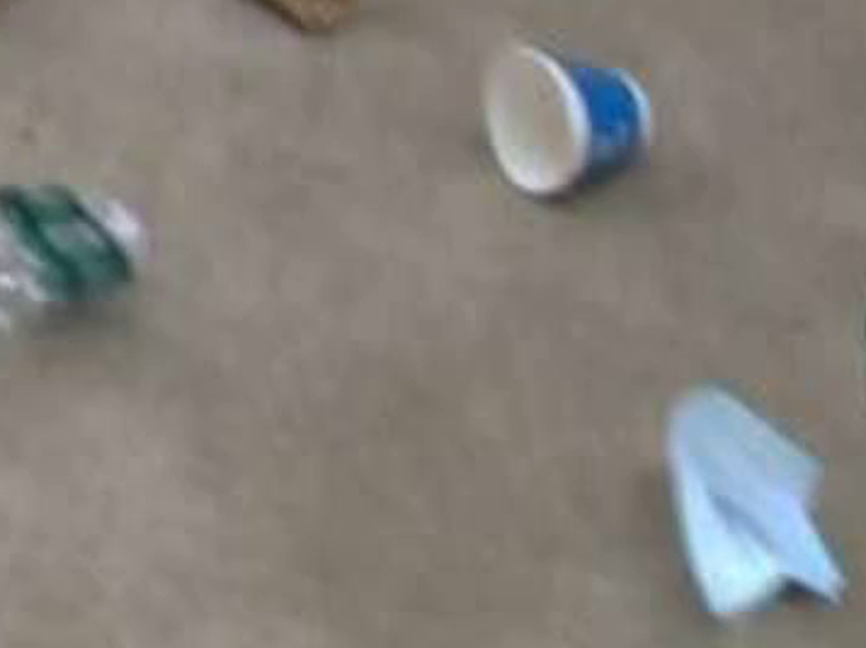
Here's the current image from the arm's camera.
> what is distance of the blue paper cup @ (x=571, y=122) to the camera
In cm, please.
Seen from the camera, the blue paper cup @ (x=571, y=122) lies at a depth of 85.7 cm.
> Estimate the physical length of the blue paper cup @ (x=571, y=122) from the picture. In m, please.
In the real world, the longest dimension of the blue paper cup @ (x=571, y=122) is about 0.121 m.
